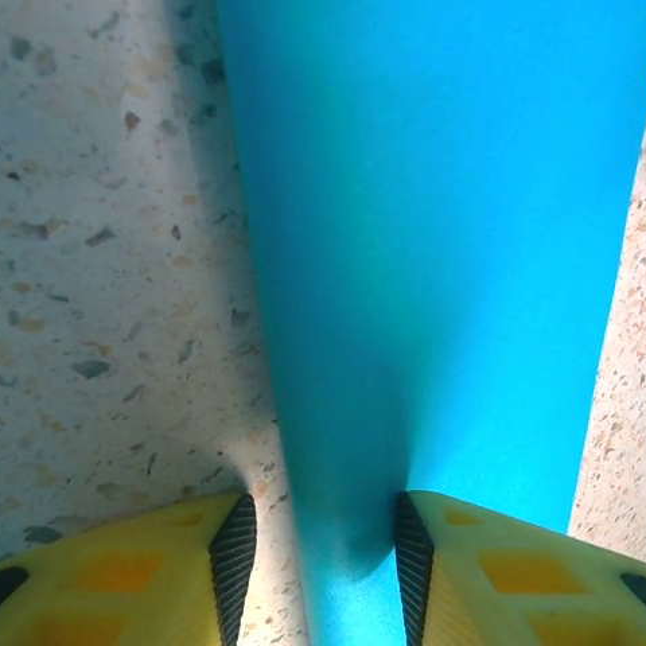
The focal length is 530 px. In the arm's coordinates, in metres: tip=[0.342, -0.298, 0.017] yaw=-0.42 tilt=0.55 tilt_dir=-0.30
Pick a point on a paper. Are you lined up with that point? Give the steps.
Paper: pixel (448, 242)
Spot straight below the gripper: (311, 503)
Gap right in the image ~ 0.028 m
Gap up in the image ~ 0.044 m
Image right, in the arm's axes = (cos(yaw), sin(yaw)) = (cos(-0.42), sin(-0.42)) = (0.913, -0.408)
Image up, in the arm's axes = (-sin(yaw), cos(yaw)) = (0.408, 0.913)
Move = gap right * image right + gap up * image up = 0.028 * (0.913, -0.408) + 0.044 * (0.408, 0.913) = (0.044, 0.029) m
Target = tip + move = (0.342, -0.298) + (0.044, 0.029) = (0.386, -0.269) m
Length of the move = sqrt(0.044**2 + 0.029**2) = 0.053 m
Lined up (within 0.02 m)? 0.053 >= 0.02, so no
